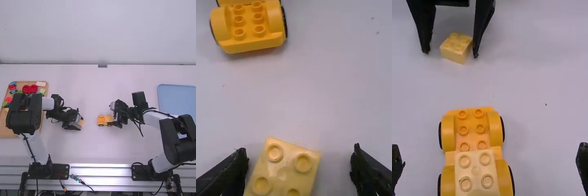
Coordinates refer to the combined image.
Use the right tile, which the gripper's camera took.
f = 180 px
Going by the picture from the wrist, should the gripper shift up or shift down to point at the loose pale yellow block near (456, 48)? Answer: up
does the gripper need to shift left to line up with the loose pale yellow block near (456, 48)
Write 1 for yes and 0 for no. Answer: 1
